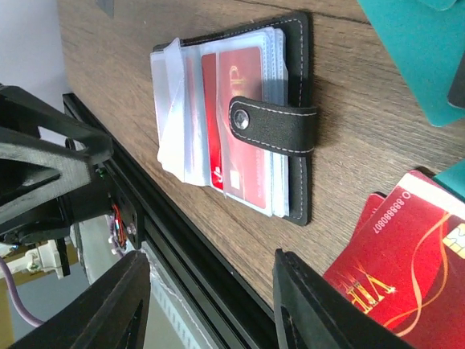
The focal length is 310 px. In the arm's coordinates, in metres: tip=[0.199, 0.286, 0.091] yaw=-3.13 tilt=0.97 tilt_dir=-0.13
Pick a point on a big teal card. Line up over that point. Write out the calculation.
Big teal card: pixel (412, 3)
Spot straight below the gripper: (359, 203)
Gap right in the image ≈ 0.008 m
Gap up in the image ≈ 0.078 m
Image right, in the arm's axes = (cos(yaw), sin(yaw)) = (cos(-3.13), sin(-3.13)) = (-1.000, -0.012)
Image up, in the arm's axes = (-sin(yaw), cos(yaw)) = (0.012, -1.000)
Move = gap right * image right + gap up * image up = 0.008 * (-1.000, -0.012) + 0.078 * (0.012, -1.000) = (-0.007, -0.078) m
Goal = tip + move = (0.199, 0.286) + (-0.007, -0.078) = (0.192, 0.208) m
Distance to move = sqrt((-0.007)^2 + (-0.078)^2) = 0.078 m
Lined up before the move (within 0.02 m)? 0.078 >= 0.02, so no
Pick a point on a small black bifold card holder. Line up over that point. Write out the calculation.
Small black bifold card holder: pixel (280, 129)
Spot straight below the gripper: (359, 203)
Gap right in the image ≈ -0.031 m
Gap up in the image ≈ 0.029 m
Image right, in the arm's axes = (cos(yaw), sin(yaw)) = (cos(-3.13), sin(-3.13)) = (-1.000, -0.012)
Image up, in the arm's axes = (-sin(yaw), cos(yaw)) = (0.012, -1.000)
Move = gap right * image right + gap up * image up = -0.031 * (-1.000, -0.012) + 0.029 * (0.012, -1.000) = (0.031, -0.029) m
Goal = tip + move = (0.199, 0.286) + (0.031, -0.029) = (0.230, 0.257) m
Distance to move = sqrt(0.031^2 + (-0.029)^2) = 0.042 m
Lined up before the move (within 0.02 m)? 0.042 >= 0.02, so no
